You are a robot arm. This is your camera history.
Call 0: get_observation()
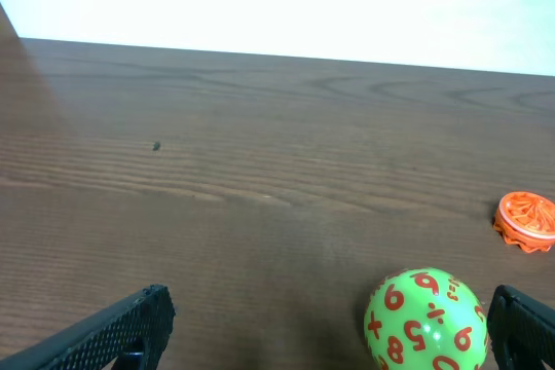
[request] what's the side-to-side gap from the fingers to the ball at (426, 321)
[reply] Right by 1.9 inches
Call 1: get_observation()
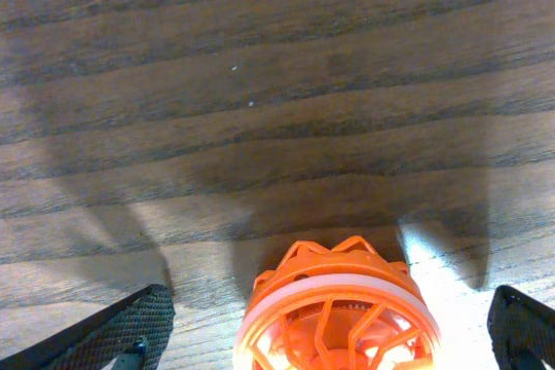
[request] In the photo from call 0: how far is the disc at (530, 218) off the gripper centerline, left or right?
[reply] Right by 6.5 inches
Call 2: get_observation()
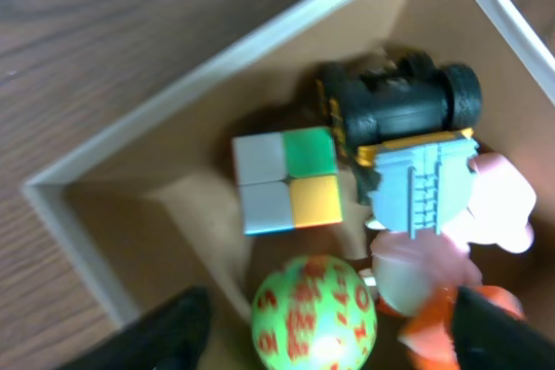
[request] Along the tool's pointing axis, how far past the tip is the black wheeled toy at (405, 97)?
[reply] 3.0 inches
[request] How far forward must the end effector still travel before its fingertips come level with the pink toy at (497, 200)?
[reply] 2.8 inches
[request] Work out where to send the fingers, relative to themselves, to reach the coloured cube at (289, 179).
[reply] Left by 0.7 inches, up by 0.1 inches, forward by 3.1 inches
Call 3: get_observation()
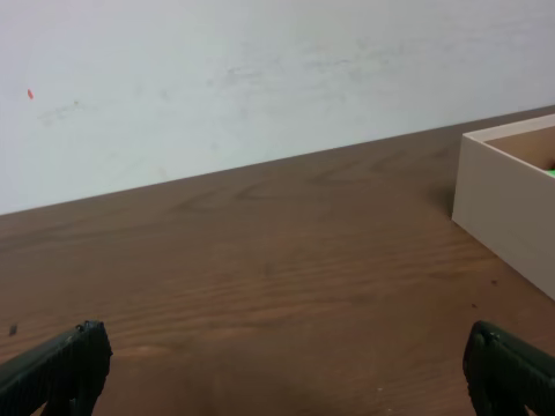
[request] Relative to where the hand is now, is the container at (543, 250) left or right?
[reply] Right
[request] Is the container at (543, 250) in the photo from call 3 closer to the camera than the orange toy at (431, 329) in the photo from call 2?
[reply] No
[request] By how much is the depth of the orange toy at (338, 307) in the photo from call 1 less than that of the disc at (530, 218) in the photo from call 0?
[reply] 7.6 inches
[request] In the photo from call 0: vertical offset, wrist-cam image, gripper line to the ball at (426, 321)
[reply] Down by 2.1 inches
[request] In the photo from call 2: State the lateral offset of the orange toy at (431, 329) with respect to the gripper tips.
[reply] Right by 2.0 inches
